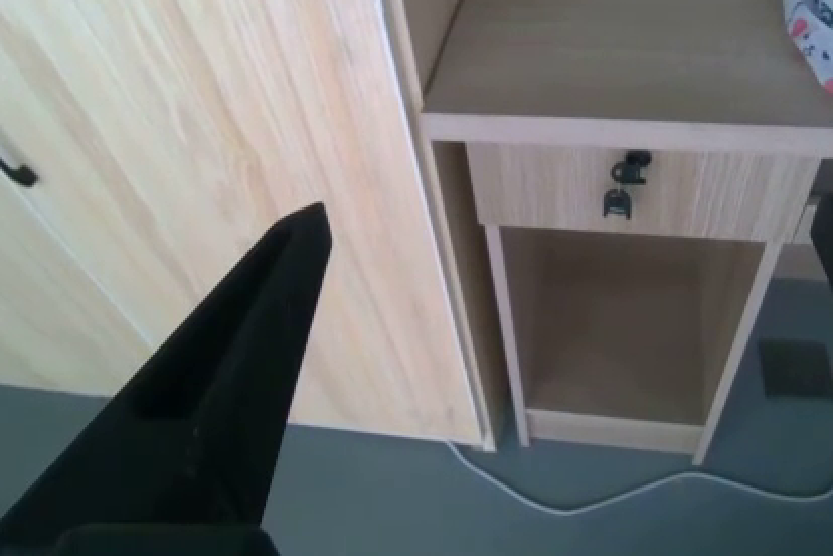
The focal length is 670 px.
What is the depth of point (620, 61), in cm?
55.1
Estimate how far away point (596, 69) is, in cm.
54.7
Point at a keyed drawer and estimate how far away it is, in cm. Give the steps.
Location: (729, 196)
Edges: (473, 182), (805, 200)
Apparent size = sqrt((805 - 473)^2 + (200 - 182)^2) = 332 px
Real size ≈ 28.1 cm
Depth = focal length * real size / apparent size = 670 * 28.1 / 332 = 56.7 cm
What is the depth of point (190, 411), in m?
0.087
